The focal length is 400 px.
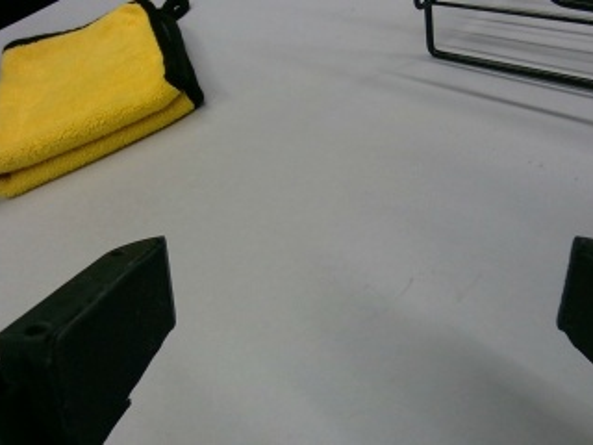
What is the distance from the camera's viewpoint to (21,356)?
59 millimetres

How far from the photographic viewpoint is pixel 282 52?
0.296 metres

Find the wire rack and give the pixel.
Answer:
[575, 47]

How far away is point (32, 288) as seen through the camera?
207 mm

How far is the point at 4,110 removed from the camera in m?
0.314

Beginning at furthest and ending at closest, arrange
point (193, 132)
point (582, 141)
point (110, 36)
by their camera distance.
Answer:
1. point (110, 36)
2. point (193, 132)
3. point (582, 141)

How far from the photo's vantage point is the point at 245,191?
20.9cm

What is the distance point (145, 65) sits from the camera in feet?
0.980

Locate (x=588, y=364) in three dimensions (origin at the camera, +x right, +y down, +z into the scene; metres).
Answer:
(0.089, 0.043, 0.116)

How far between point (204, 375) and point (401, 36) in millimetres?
241

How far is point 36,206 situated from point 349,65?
0.212 meters

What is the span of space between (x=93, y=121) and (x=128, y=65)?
0.235ft

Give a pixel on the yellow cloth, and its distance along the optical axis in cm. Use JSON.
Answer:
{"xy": [75, 91], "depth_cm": 30.5}

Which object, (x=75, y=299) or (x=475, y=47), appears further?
(x=475, y=47)

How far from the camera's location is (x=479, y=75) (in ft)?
0.717

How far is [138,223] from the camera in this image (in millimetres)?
216

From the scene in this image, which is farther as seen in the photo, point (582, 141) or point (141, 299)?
point (582, 141)

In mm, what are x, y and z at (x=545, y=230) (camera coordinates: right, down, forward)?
(96, 3, 147)

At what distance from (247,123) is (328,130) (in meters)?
0.056
